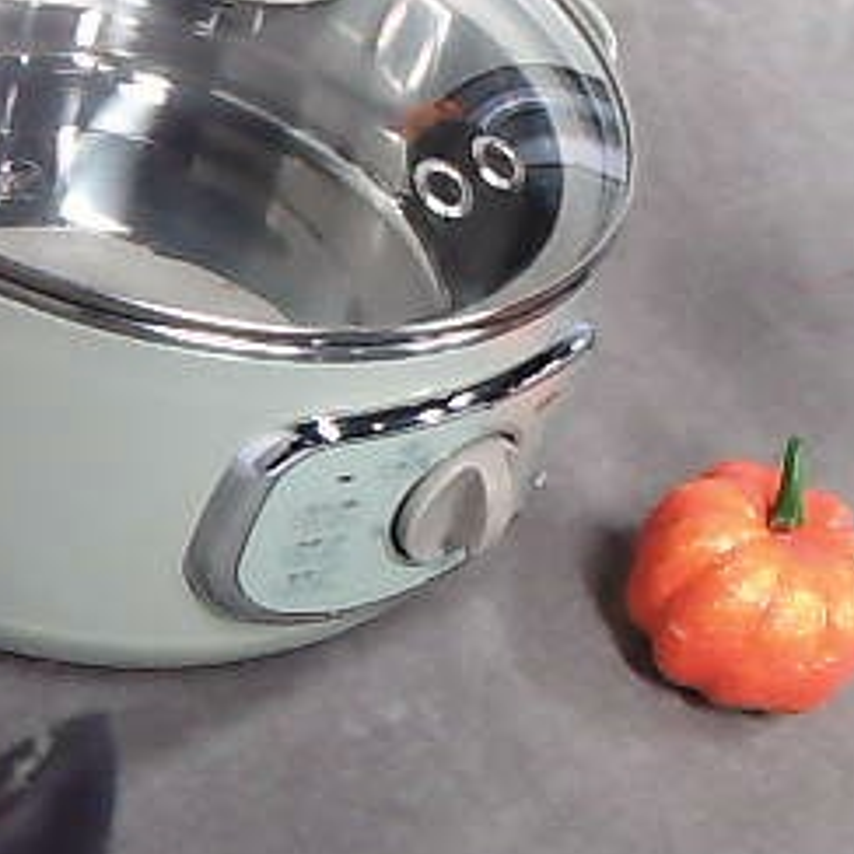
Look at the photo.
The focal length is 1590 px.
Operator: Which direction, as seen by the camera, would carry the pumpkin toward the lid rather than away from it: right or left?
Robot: left
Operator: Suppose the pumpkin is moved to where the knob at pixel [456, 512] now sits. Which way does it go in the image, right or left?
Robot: left
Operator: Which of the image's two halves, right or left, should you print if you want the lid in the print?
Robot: left
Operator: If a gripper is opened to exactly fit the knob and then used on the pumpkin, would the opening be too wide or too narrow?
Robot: too narrow
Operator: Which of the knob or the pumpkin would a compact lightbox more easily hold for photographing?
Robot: the knob
